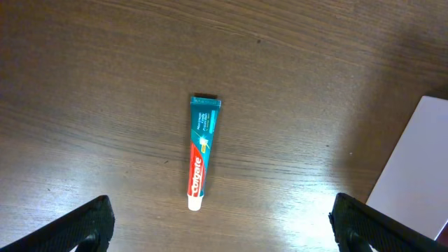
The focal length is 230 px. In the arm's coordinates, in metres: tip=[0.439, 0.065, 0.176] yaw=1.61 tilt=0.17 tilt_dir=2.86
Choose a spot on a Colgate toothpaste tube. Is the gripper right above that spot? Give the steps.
Colgate toothpaste tube: pixel (206, 107)
Going straight down, the gripper lands at: (216, 111)
Offset right in the picture: about -0.012 m
Offset up in the picture: about 0.004 m
Picture right, in the arm's axes = (cos(yaw), sin(yaw)) = (cos(1.61), sin(1.61)) = (-0.039, 0.999)
Picture up, in the arm's axes = (-sin(yaw), cos(yaw)) = (-0.999, -0.039)
Move = offset right * picture right + offset up * picture up = -0.012 * (-0.039, 0.999) + 0.004 * (-0.999, -0.039) = (-0.004, -0.012) m
New position = tip + move = (0.439, 0.065) + (-0.004, -0.012) = (0.435, 0.053) m
Distance to move = sqrt((-0.004)^2 + (-0.012)^2) = 0.013 m
Lined up (within 0.02 m)? 0.013 < 0.02, so yes
